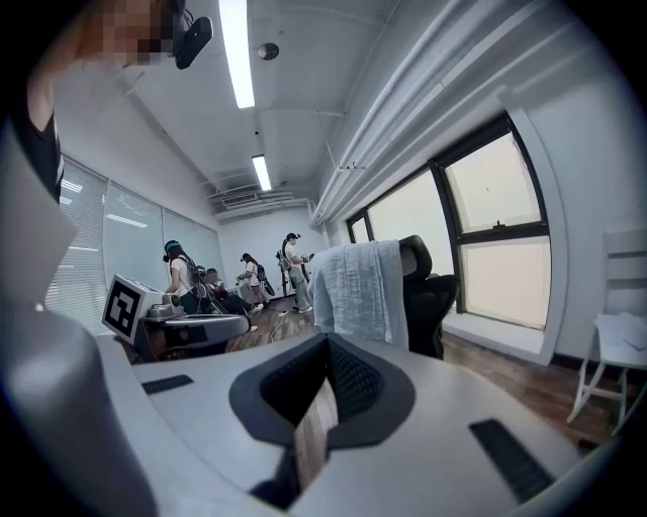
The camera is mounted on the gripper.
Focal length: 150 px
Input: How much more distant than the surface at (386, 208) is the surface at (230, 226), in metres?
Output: 1.72 m
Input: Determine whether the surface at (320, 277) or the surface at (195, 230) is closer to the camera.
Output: the surface at (320, 277)
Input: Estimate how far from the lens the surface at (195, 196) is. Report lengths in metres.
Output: 2.68 m
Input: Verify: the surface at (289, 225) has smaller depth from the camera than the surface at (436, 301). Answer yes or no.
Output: no
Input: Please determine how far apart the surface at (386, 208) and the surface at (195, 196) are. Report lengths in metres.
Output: 3.99 m
